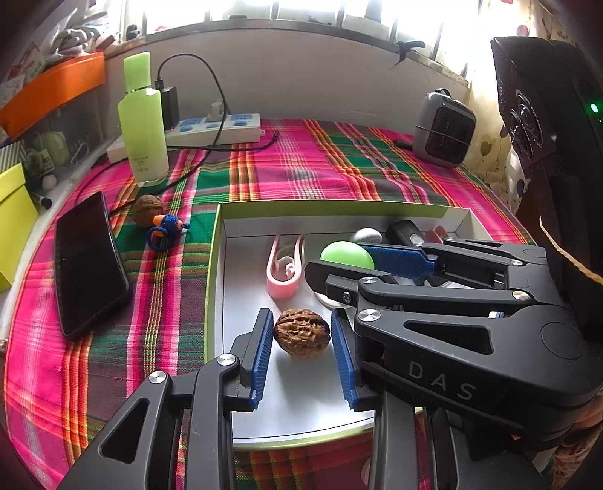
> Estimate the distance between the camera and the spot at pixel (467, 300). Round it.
approx. 0.06 meters
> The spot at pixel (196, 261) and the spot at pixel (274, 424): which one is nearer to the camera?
the spot at pixel (274, 424)
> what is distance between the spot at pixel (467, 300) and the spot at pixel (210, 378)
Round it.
approx. 0.09 meters
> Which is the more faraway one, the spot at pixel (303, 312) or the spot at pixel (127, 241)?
the spot at pixel (127, 241)
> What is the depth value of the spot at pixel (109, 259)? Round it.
approx. 0.14 meters
